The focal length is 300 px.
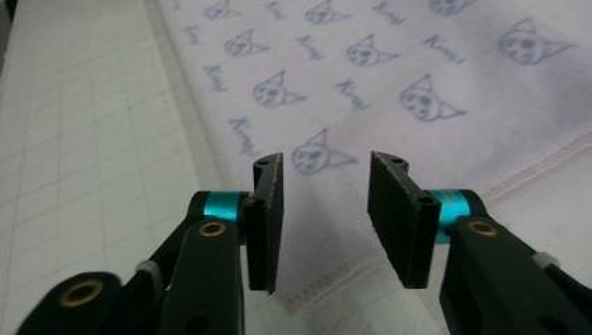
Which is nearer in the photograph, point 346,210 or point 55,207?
point 346,210

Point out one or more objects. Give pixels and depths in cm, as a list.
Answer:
- towel hem [328,278]: 12.3 cm

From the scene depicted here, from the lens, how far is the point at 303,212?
0.14 meters

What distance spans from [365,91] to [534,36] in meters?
0.11

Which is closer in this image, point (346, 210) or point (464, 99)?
point (346, 210)

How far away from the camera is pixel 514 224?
12.5cm

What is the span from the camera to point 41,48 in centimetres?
26.7

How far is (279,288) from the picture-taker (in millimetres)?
124

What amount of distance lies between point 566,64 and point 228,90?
7.77 inches

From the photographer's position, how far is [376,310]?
114 millimetres

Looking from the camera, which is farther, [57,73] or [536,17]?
[57,73]

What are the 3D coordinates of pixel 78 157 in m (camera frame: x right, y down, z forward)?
(-0.132, -0.006, 0.184)

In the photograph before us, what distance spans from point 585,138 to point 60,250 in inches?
10.18

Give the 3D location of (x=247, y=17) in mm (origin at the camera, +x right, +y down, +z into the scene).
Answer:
(-39, -121, 245)

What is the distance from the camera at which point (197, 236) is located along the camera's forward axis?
67 millimetres

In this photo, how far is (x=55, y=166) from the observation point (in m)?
0.18

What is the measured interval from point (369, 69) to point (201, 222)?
152 millimetres

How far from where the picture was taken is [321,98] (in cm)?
18.0
